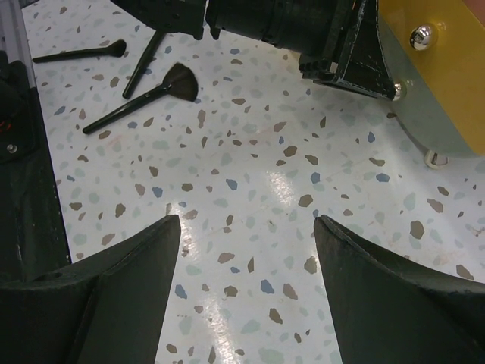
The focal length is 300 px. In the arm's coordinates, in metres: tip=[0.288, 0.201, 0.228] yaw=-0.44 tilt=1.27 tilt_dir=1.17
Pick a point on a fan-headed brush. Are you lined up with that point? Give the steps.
Fan-headed brush: at (148, 93)
Where the gripper would land if lowered straight down: (273, 272)
Offset right in the picture ≈ -0.180 m
Offset up in the picture ≈ 0.262 m
Picture right, in the arm's axes = (cos(yaw), sin(yaw)) = (cos(-0.44), sin(-0.44)) = (0.905, -0.426)
Picture up, in the arm's axes = (-sin(yaw), cos(yaw)) = (0.426, 0.905)
Move = offset right × picture right + offset up × picture up = -0.180 × (0.905, -0.426) + 0.262 × (0.426, 0.905) = (-0.051, 0.314) m
Target = tip + move = (0.288, 0.201) + (-0.051, 0.314) = (0.237, 0.515) m
Distance to move = √((-0.051)² + 0.314²) = 0.318 m
Lined up (within 0.02 m)? 0.318 ≥ 0.02, so no
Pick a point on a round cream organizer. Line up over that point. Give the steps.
Round cream organizer: at (439, 76)
Where the gripper would land if lowered straight down: (273, 272)
Offset right in the picture ≈ 0.160 m
Offset up in the picture ≈ 0.148 m
Picture right, in the arm's axes = (cos(yaw), sin(yaw)) = (cos(-0.44), sin(-0.44)) = (0.905, -0.426)
Picture up, in the arm's axes = (-sin(yaw), cos(yaw)) = (0.426, 0.905)
Move = offset right × picture right + offset up × picture up = 0.160 × (0.905, -0.426) + 0.148 × (0.426, 0.905) = (0.208, 0.066) m
Target = tip + move = (0.288, 0.201) + (0.208, 0.066) = (0.496, 0.267) m
Distance to move = √(0.208² + 0.066²) = 0.218 m
Lined up before moving (within 0.02 m)? 0.218 ≥ 0.02, so no
